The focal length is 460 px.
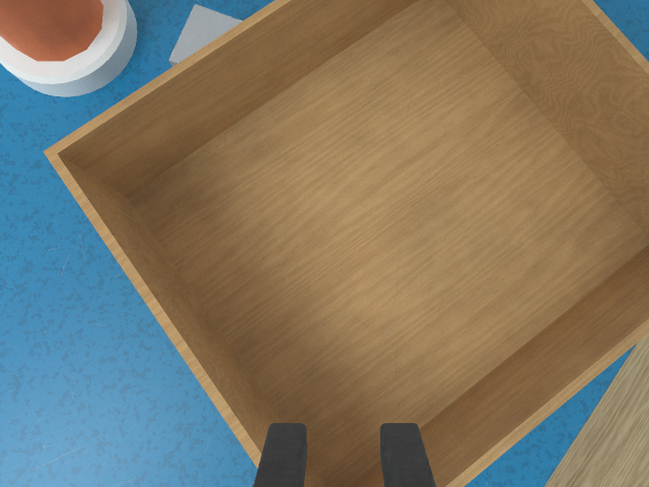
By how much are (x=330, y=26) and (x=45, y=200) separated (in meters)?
0.209

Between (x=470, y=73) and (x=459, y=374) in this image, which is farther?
(x=470, y=73)

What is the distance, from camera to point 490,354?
11.02 inches

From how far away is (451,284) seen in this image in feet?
0.939

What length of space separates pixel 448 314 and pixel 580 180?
0.124 metres

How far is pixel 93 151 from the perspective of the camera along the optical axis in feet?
0.755

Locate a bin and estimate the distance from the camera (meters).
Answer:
[385,219], 0.292 meters

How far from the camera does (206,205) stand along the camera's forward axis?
29.2cm

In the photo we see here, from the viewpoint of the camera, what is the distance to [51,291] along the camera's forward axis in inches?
11.23

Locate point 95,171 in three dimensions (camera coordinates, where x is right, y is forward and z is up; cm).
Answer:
(-12.3, 24.6, 3.8)

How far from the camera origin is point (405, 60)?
310 millimetres

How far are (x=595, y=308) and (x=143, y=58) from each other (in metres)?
0.322

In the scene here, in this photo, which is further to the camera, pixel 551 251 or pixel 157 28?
pixel 157 28

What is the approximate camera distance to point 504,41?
293mm

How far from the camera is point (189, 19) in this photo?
27.3 centimetres

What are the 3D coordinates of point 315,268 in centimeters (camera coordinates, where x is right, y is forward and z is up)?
(-0.5, 28.7, -1.5)

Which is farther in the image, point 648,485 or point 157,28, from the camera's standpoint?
point 648,485

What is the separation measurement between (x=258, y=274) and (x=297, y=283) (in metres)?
0.025
